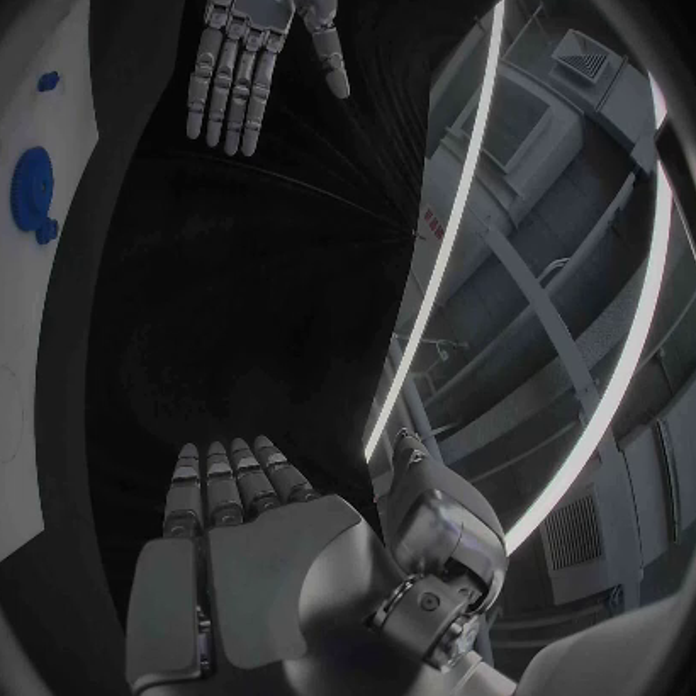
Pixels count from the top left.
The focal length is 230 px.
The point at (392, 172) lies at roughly 107cm from the camera.
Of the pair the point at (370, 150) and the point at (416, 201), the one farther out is the point at (416, 201).
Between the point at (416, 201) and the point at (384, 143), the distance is 38cm.
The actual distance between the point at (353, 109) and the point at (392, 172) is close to 36cm.
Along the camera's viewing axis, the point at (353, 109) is 78cm out.
